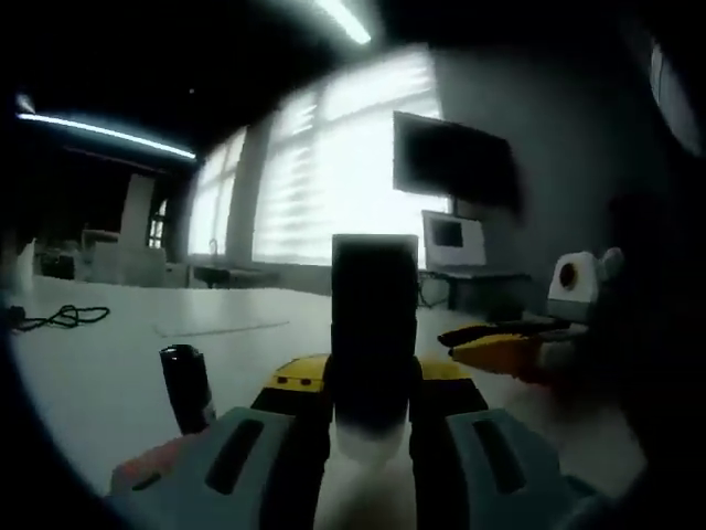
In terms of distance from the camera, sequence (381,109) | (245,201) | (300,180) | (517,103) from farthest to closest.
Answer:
(245,201), (300,180), (381,109), (517,103)

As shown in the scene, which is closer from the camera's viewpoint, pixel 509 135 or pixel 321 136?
pixel 509 135

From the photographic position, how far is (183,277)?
6.770ft

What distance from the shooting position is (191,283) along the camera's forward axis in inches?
81.56

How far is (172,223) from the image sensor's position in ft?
13.177

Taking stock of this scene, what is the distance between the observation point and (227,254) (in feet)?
8.040

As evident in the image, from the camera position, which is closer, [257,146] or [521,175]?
[521,175]

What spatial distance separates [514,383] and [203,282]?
95.38 inches

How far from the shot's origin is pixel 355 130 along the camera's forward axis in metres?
1.588

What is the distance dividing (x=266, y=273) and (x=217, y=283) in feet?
1.579

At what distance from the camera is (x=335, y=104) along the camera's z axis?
1.727m

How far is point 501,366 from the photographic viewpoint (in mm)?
130

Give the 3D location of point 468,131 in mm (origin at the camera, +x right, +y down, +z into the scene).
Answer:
(508, -585, 904)

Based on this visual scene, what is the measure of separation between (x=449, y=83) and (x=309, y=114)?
131.4cm

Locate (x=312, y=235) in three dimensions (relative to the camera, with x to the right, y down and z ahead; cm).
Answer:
(-35.4, -15.4, 171.9)

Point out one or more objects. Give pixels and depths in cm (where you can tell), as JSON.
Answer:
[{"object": "dark wall screen", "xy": [452, 161], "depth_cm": 89.7}, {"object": "looped black cable", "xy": [61, 318]}, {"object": "smaller monitor", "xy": [452, 237], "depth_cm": 96.7}, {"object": "small dark cylinder", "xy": [185, 387], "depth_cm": 8.7}, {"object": "cosmetic bottle", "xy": [374, 331], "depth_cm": 9.4}]

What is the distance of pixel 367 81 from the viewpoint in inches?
61.76

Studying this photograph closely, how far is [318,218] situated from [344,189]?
0.964 ft
